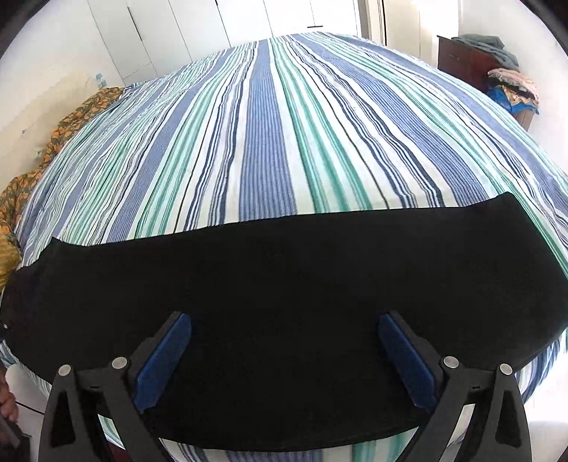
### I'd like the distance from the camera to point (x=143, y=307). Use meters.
Point (x=143, y=307) sits 0.152 m from the camera.

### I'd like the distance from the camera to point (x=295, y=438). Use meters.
Point (x=295, y=438) sits 0.084 m from the camera.

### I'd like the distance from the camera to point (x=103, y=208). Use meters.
Point (x=103, y=208) sits 0.280 m from the camera.

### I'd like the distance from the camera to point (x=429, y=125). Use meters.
Point (x=429, y=125) sits 0.237 m from the camera.

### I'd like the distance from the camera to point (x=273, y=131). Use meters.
Point (x=273, y=131) sits 0.268 m from the camera.

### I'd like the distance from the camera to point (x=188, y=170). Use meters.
Point (x=188, y=170) sits 0.263 m from the camera.

